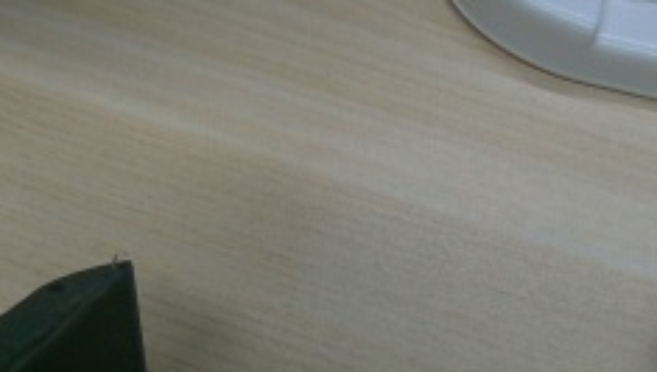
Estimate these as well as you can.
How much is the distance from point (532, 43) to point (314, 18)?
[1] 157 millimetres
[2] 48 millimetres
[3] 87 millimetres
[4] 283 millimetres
[2]
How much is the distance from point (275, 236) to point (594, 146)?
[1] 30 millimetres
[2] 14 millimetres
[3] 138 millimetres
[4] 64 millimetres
[4]
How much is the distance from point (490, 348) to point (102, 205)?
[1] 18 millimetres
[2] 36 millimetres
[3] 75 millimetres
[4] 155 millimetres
[3]
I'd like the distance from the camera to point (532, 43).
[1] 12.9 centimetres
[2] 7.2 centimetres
[1]
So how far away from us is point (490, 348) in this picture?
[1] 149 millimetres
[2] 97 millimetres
[2]
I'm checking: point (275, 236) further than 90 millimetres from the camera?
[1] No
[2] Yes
[2]
